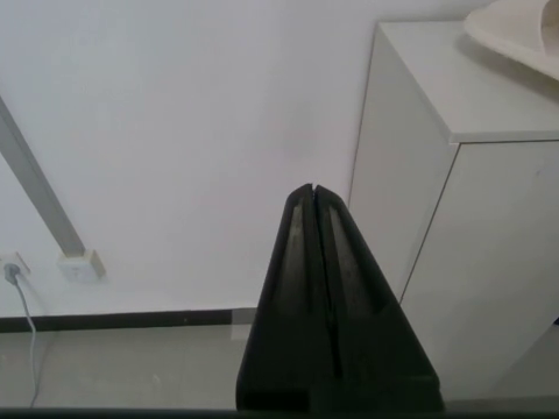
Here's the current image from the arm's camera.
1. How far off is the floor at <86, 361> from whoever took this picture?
Looks like 1052 millimeters.
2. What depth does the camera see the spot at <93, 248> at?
Estimated at 877 millimeters.
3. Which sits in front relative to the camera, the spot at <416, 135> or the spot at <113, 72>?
The spot at <416, 135> is closer.
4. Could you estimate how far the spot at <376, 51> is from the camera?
557 millimeters, roughly.
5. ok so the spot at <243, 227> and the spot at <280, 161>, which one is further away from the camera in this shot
That's the spot at <243, 227>.
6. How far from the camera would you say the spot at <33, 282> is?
The camera is 959 millimeters from the spot at <33, 282>.
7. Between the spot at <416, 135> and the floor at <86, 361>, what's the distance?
They're about 1061 millimeters apart.
